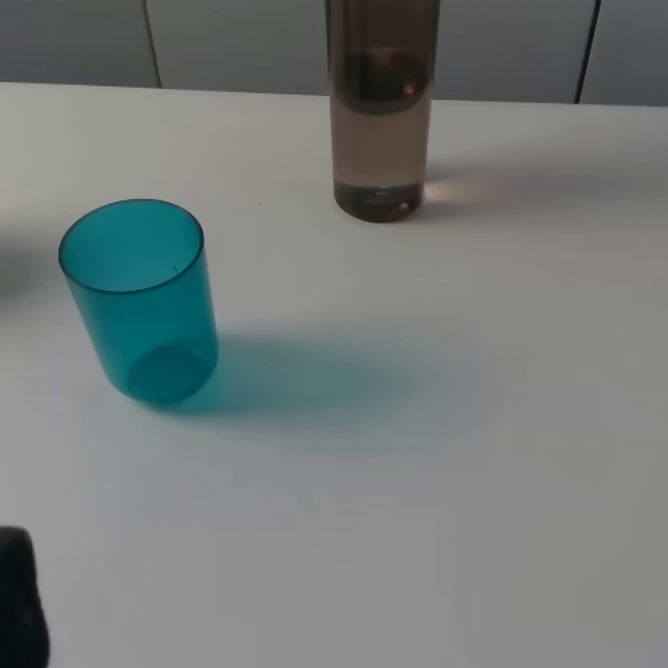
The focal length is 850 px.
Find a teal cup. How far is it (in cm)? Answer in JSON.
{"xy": [132, 258], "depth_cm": 45.4}
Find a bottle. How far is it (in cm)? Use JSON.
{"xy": [383, 41], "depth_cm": 48.0}
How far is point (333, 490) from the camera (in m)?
0.431
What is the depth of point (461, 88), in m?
0.831
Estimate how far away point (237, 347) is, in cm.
49.4
